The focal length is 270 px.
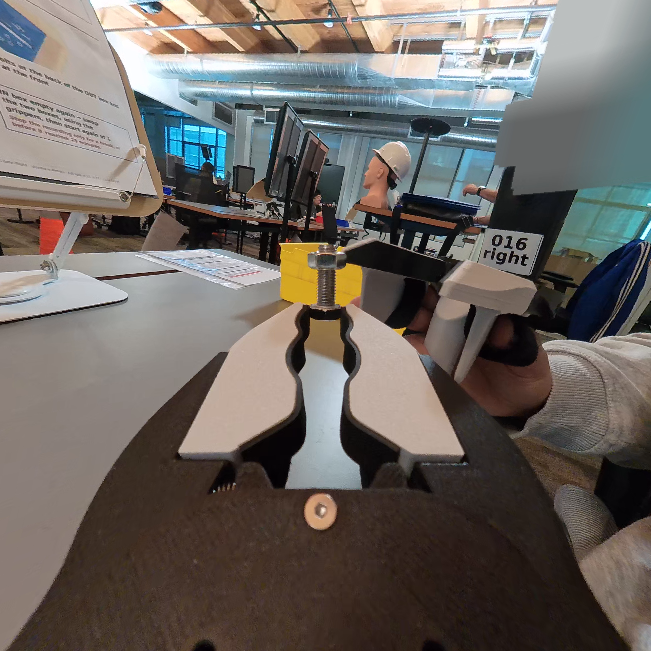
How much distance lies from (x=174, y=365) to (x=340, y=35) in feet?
19.41

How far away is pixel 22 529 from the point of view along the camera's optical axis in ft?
0.44

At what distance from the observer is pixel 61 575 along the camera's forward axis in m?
0.05

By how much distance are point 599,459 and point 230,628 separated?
2.15 m

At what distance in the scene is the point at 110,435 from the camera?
0.19 m

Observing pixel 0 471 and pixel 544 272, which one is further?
pixel 544 272

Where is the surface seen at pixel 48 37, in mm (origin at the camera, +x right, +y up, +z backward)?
(-297, 309, -292)

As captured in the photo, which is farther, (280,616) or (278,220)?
(278,220)

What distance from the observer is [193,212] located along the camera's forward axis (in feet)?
7.83

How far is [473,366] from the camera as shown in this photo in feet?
0.69

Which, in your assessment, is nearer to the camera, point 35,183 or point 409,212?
point 35,183

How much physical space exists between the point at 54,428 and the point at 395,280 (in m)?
0.25

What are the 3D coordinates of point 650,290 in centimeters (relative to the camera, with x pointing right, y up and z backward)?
(309.7, 33.7, -260.0)

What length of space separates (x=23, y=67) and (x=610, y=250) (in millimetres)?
6845

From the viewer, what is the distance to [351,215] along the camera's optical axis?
4663 millimetres

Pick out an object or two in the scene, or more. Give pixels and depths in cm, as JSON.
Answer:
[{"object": "document stand", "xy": [63, 148], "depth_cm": 29.2}, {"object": "steel bolt", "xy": [326, 287], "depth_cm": 13.4}, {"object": "grey table", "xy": [105, 352], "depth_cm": 27.8}, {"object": "hex nut", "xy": [326, 259], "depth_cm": 12.8}]

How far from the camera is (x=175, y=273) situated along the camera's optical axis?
555mm

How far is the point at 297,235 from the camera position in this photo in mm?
3391
